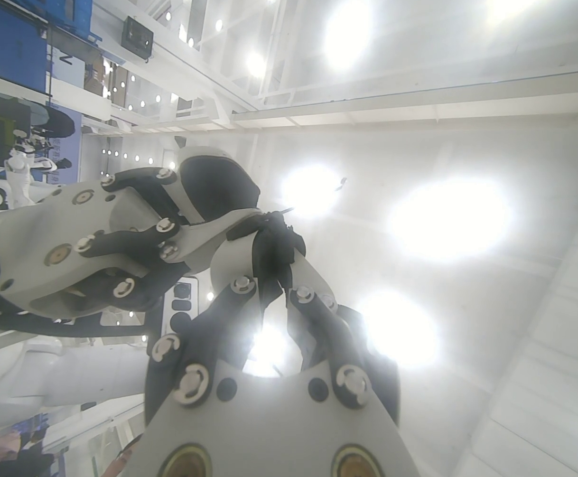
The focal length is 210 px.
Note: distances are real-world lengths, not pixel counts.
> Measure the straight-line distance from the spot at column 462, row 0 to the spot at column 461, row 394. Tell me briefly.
Around 5.85 m, point to point.
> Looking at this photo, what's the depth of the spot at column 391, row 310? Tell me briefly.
About 3.94 m from the camera.
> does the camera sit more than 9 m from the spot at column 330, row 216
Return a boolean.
False
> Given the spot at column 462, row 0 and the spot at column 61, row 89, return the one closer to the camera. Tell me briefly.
The spot at column 462, row 0, I think.
